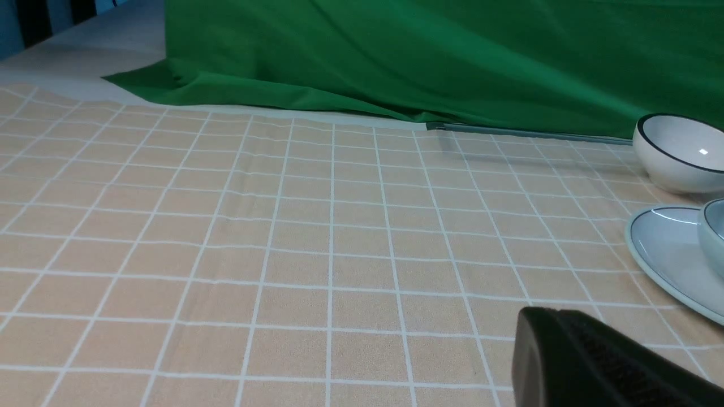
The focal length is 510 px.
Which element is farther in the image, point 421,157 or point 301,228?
point 421,157

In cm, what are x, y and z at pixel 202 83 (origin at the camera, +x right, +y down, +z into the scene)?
(-18.6, -14.5, 59.1)

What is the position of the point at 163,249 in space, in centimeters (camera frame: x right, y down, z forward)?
(-14.4, 2.8, 36.9)

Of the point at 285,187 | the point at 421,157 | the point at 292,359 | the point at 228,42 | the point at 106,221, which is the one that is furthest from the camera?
the point at 228,42

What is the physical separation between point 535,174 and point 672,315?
8.27 inches

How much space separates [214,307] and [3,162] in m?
0.268

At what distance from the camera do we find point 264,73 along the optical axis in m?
0.625

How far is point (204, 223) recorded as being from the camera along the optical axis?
0.401 meters

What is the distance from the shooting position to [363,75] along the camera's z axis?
2.035 ft

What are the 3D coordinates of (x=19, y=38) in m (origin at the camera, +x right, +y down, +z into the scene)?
(-0.510, -0.254, 0.757)

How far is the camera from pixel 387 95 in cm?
63.1

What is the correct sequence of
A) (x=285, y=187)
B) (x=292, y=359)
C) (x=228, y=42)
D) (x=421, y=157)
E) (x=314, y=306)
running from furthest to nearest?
(x=228, y=42) > (x=421, y=157) > (x=285, y=187) > (x=314, y=306) > (x=292, y=359)

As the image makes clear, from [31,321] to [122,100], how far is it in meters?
0.353

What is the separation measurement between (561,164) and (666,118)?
12.3cm

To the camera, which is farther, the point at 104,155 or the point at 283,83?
the point at 283,83

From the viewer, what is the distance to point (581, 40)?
0.607m

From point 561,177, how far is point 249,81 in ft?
1.214

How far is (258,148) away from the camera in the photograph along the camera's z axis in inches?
20.56

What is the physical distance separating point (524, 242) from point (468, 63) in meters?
0.270

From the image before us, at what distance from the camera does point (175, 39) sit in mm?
603

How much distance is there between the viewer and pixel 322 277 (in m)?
0.362

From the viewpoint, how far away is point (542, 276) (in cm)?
39.4
